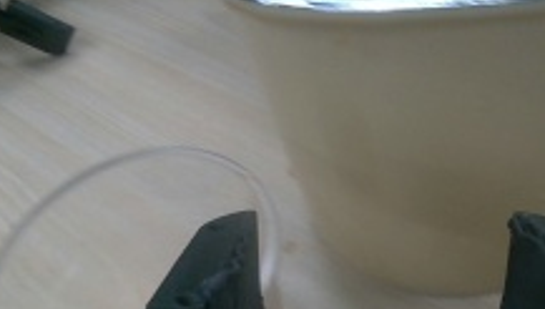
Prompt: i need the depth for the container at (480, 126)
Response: about 0.141 m

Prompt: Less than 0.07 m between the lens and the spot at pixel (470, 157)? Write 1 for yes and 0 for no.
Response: 0

